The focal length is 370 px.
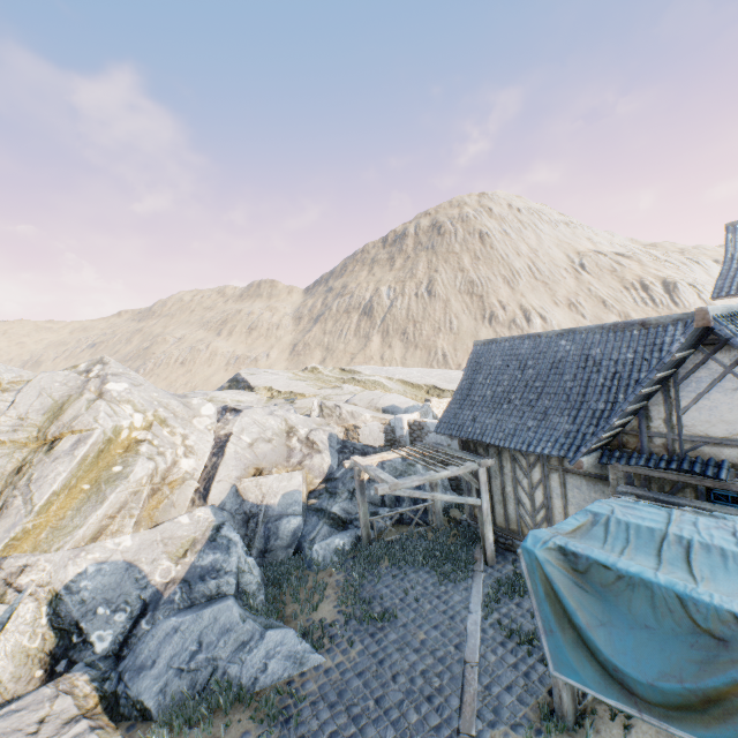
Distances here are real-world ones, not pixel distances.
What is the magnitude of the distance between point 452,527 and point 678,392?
829 centimetres

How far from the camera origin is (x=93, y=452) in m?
11.7

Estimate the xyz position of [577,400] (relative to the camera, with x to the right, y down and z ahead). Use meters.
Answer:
(5.44, 0.83, 9.64)

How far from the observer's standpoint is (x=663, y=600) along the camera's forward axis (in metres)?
4.46

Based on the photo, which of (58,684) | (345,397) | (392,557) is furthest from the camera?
(345,397)

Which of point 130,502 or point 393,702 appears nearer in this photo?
point 393,702

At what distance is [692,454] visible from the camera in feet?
23.1

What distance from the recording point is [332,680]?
24.1ft

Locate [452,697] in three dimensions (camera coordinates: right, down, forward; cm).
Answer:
(152, 596, 670)

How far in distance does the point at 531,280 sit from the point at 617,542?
7420 cm

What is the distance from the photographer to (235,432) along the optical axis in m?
15.5

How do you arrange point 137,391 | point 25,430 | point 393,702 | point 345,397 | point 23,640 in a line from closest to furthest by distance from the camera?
point 393,702 → point 23,640 → point 25,430 → point 137,391 → point 345,397

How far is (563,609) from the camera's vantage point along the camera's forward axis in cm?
536

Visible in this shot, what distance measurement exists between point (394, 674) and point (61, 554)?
8.75 metres

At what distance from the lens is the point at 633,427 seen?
25.7 ft

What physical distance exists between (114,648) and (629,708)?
9.91 m

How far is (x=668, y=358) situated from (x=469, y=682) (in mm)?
6946

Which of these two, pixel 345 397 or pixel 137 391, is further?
pixel 345 397

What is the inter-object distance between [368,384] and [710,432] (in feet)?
75.8

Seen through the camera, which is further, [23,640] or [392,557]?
[392,557]

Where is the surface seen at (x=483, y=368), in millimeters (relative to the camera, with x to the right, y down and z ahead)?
(4032, -20, 12969)

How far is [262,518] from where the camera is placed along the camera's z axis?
13297mm

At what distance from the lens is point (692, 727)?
4117 millimetres
